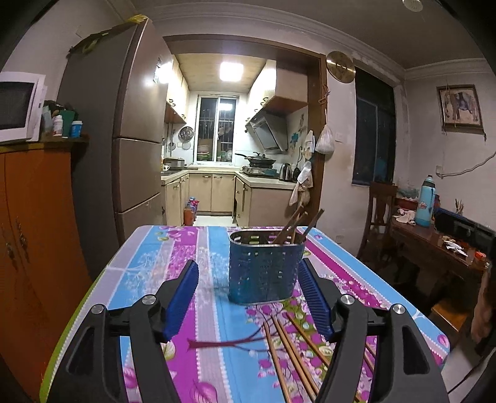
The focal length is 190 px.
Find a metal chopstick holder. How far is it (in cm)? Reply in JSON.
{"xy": [263, 273], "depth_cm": 34.6}
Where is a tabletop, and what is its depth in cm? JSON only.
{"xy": [155, 263], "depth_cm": 46.6}
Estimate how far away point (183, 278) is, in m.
0.097
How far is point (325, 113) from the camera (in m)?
1.417
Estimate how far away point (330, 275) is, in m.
0.472
